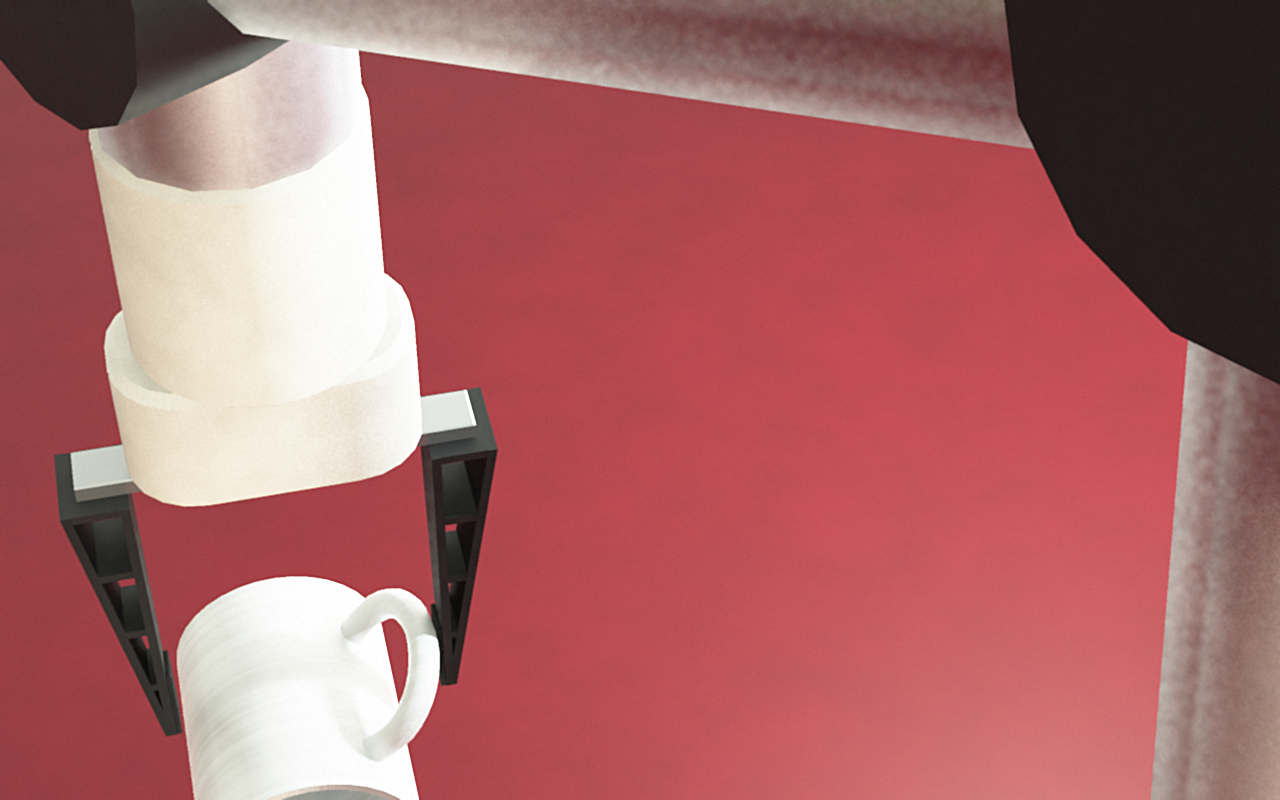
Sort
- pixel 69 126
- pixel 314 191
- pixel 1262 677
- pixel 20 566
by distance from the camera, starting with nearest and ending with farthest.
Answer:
pixel 1262 677 → pixel 314 191 → pixel 20 566 → pixel 69 126

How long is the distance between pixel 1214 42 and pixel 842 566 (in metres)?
1.053

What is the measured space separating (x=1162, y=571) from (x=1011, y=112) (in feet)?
3.311

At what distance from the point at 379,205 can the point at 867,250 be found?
0.357 meters

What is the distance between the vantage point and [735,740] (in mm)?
1258

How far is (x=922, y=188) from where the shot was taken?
1691 mm

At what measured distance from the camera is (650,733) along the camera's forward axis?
1.265m

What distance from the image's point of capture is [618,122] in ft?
5.847

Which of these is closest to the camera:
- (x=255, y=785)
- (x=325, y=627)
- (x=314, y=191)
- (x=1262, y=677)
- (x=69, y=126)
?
(x=1262, y=677)

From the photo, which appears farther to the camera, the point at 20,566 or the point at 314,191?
the point at 20,566

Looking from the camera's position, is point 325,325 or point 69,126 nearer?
point 325,325

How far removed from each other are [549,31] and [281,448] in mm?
256

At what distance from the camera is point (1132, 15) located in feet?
1.095

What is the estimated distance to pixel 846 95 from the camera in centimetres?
41.1

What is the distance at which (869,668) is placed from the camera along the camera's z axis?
4.260 feet

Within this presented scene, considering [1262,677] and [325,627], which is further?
[325,627]

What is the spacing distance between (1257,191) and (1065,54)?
3.6 centimetres

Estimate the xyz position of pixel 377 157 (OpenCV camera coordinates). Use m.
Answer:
(-0.197, -0.182, 1.755)

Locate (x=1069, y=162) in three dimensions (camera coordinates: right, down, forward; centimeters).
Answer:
(6.5, -3.6, 35.6)

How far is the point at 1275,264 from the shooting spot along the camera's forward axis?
33.5cm

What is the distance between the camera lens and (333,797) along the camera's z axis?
2.763 ft

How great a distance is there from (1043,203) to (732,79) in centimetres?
127.1

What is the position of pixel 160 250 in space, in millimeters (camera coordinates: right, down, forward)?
(-127, -40, 620)
